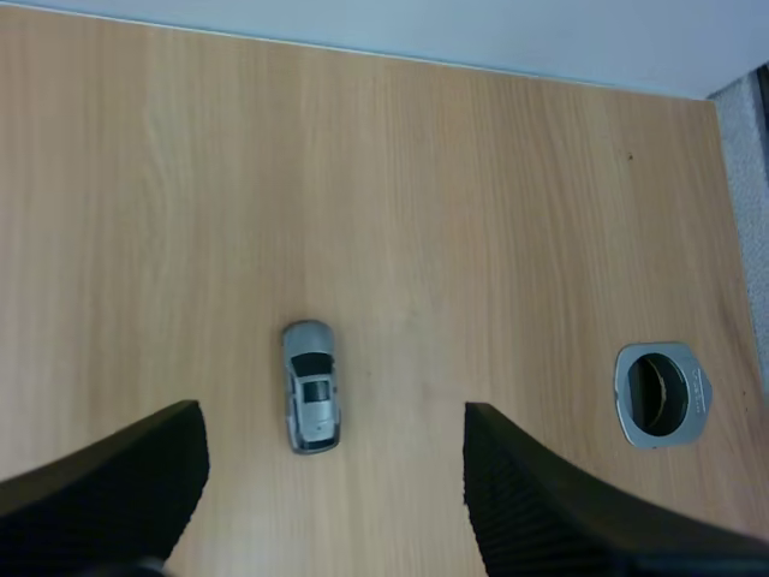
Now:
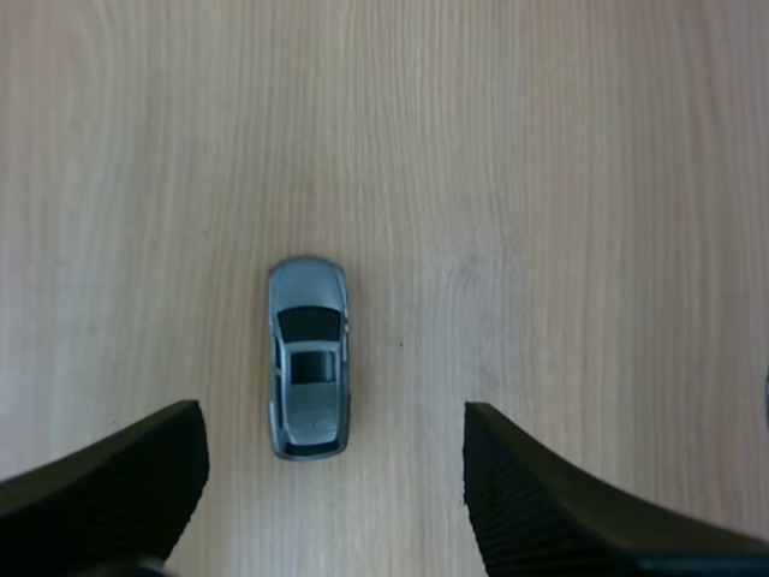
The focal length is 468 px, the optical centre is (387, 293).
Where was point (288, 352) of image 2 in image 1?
[300, 383]
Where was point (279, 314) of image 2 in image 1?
[292, 359]
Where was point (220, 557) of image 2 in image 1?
[257, 526]
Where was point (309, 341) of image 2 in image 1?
[312, 375]
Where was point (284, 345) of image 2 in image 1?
[297, 379]
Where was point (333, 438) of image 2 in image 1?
[331, 436]
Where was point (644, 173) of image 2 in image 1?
[522, 248]
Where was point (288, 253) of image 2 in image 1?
[291, 318]
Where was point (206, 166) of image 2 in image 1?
[234, 264]
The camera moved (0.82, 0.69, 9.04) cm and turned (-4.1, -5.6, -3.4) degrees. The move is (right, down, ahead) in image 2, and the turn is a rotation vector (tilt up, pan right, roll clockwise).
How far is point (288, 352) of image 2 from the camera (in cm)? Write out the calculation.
In image 1: (300, 383)
Lens distortion: small
Corrected for the turn = (300, 383) rotated by (4.1, 5.6, 3.4) degrees = (343, 344)
Disparity in x = 343 - 288 = 55 px
Pixels from centre = 343 - 387 = -44 px
Depth = (focal length * move right - pixels from centre * move ahead) / disparity = (468 * 0.82 - (-44) * 9.04) / 55 = (383.76 - (-397.76)) / 55 = 781.52 / 55 = 14.2 cm
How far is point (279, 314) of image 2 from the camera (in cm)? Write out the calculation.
In image 1: (292, 359)
Lens distortion: small
Corrected for the turn = (292, 359) rotated by (4.1, 5.6, 3.4) degrees = (337, 320)
Disparity in x = 337 - 279 = 58 px
Pixels from centre = 337 - 387 = -50 px
Depth = (focal length * move right - pixels from centre * move ahead) / disparity = (468 * 0.82 - (-50) * 9.04) / 58 = (383.76 - (-452)) / 58 = 835.76 / 58 = 14.4 cm
